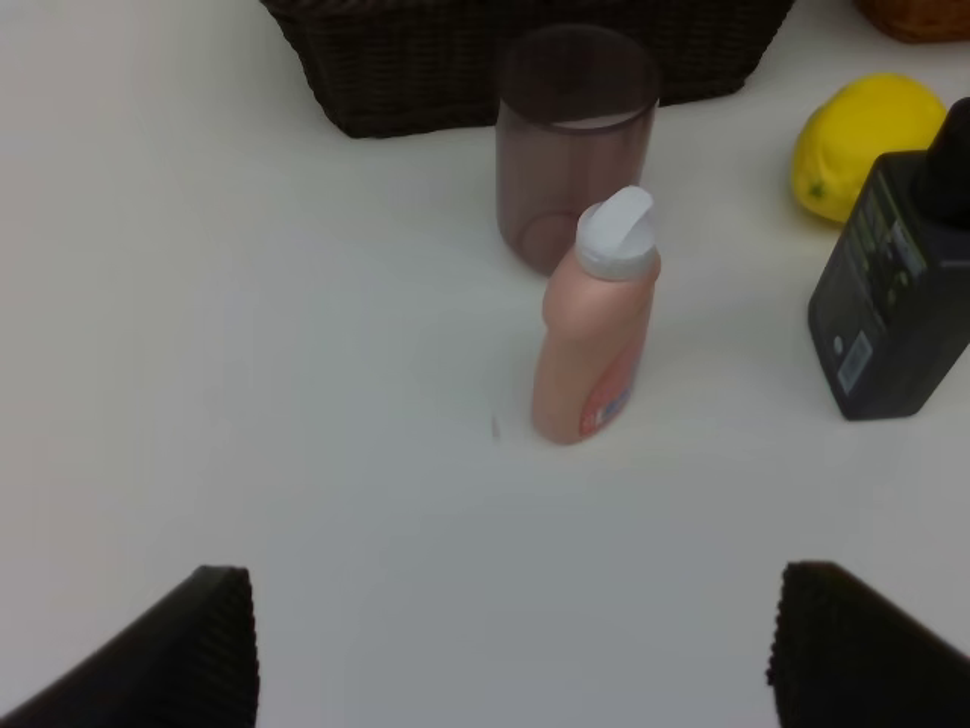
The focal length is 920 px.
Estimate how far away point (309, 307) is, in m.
0.390
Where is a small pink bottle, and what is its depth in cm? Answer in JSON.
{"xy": [597, 304], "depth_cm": 29.9}
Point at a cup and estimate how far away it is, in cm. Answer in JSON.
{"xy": [578, 84], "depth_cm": 34.4}
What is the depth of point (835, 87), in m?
0.484
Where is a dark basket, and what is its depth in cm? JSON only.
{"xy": [396, 67], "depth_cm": 41.3}
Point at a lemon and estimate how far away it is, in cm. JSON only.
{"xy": [884, 112], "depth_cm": 38.5}
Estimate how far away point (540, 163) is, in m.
0.349
